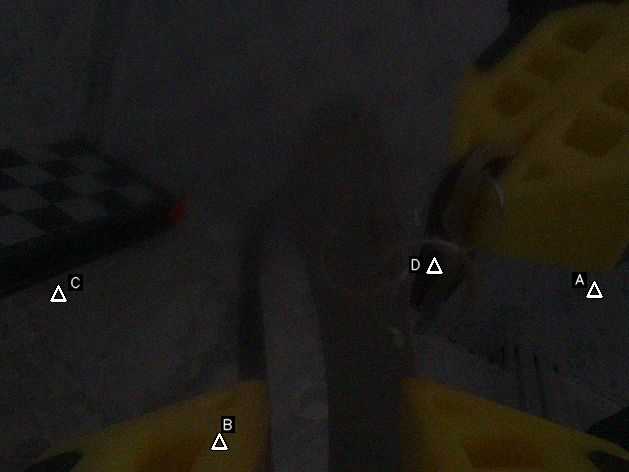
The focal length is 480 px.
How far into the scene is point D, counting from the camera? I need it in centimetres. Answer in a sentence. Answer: The image puts point D at a depth of 10.5 centimetres.
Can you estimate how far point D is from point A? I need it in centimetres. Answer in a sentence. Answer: The real-world distance between point A and point D is approximately 62.5 centimetres.
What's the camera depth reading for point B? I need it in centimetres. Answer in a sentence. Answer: Looking through the camera, point B is about 6.8 centimetres away.
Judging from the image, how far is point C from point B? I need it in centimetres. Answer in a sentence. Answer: Point C and point B sit about 44.2 centimetres from each other.
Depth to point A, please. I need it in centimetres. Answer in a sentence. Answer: In camera coordinates, point A has a depth of 62.1 centimetres.
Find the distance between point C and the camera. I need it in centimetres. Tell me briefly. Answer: From the lens, point C is about 44.7 centimetres away.
